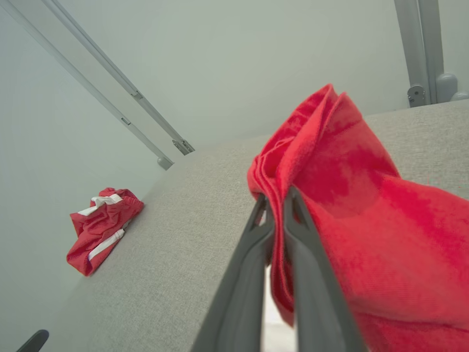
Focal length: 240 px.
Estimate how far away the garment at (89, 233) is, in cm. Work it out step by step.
True span ≈ 17.7 cm
Endpoints: (68, 262), (123, 189)
Apparent span = √((123 − 68)² + (262 − 189)²) = 91 px
Distance from the camera = focal length × true span ÷ apparent span = 240 × 17.7 ÷ 91 = 46.7 cm
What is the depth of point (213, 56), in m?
0.73
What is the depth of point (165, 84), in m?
0.92
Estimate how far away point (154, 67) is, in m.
0.88
